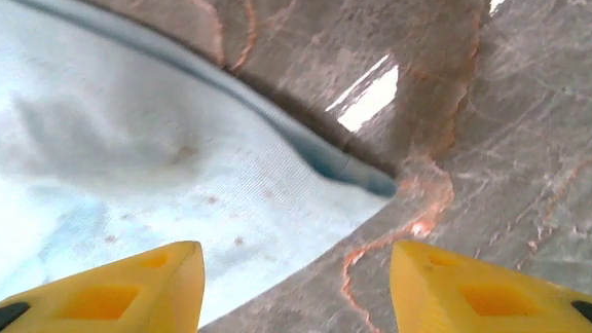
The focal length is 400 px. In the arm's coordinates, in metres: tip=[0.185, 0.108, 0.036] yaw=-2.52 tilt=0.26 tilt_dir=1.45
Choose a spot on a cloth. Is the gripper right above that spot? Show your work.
Cloth: pixel (111, 147)
Going straight down, the gripper lands at: (311, 187)
Offset right in the picture ≈ -0.058 m
Offset up in the picture ≈ 0.007 m
Picture right, in the arm's axes = (cos(yaw), sin(yaw)) = (cos(-2.52), sin(-2.52)) = (-0.813, -0.582)
Picture up, in the arm's axes = (-sin(yaw), cos(yaw)) = (0.582, -0.813)
Move = offset right × picture right + offset up × picture up = -0.058 × (-0.813, -0.582) + 0.007 × (0.582, -0.813) = (0.051, 0.028) m
Goal = tip + move = (0.185, 0.108) + (0.051, 0.028) = (0.236, 0.136) m
Length of the move = √(0.051² + 0.028²) = 0.058 m
Lined up (within 0.02 m)? 0.058 ≥ 0.02, so no
